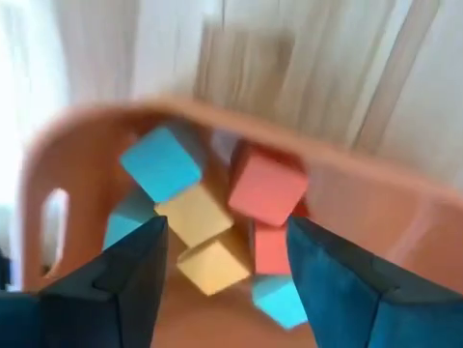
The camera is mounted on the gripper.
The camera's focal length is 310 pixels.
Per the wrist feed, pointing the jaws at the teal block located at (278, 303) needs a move down.
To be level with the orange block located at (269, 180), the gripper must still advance 41 mm.
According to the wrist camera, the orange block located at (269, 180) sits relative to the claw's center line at 4 mm up.
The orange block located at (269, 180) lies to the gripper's right.
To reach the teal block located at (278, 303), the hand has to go right.
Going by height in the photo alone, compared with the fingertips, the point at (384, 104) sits higher.
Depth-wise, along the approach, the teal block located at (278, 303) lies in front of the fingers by 48 mm.
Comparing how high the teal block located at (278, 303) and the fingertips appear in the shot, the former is lower.
